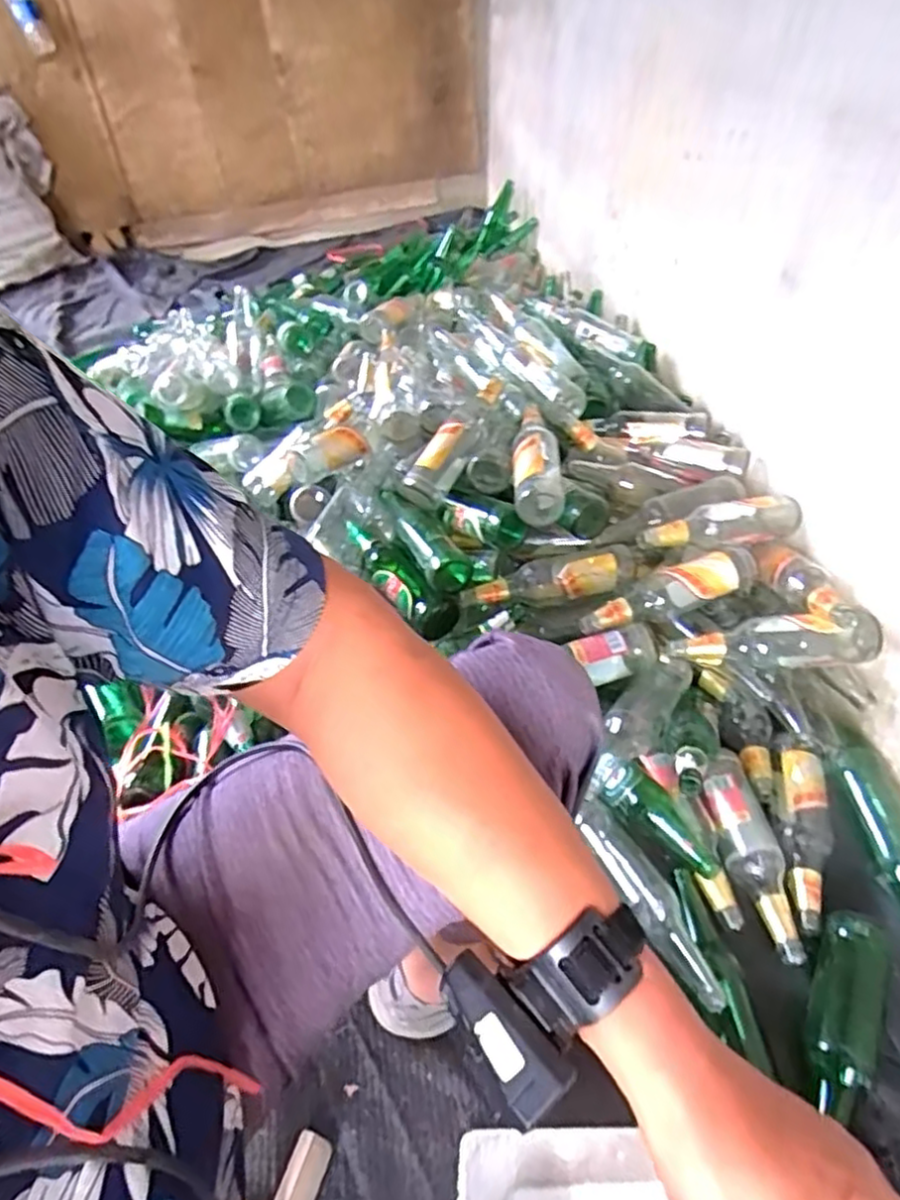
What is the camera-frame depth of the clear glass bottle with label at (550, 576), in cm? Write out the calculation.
Edge pixels: (461, 594), (637, 567)
Real span across the view ~ 26.9 cm
Span in pixels = sqrt((637 - 461)**2 + (594 - 567)**2) = 178 px
Focal length ~ 680 px
Distance = focal length * real span / span in pixels = 680 * 26.9 / 178 = 102.8 cm
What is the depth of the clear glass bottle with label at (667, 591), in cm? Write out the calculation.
Edge pixels: (580, 631), (753, 557)
Real span across the view ~ 27.0 cm
Span in pixels = sqrt((753 - 580)**2 + (631 - 557)**2) = 188 px
Distance = focal length * real span / span in pixels = 680 * 27.0 / 188 = 97.7 cm
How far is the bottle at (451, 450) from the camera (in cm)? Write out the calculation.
Edge pixels: (498, 379), (413, 502)
Real span across the view ~ 24.2 cm
Span in pixels = sqrt((498 - 413)**2 + (502 - 379)**2) = 150 px
Distance = focal length * real span / span in pixels = 680 * 24.2 / 150 = 109.7 cm
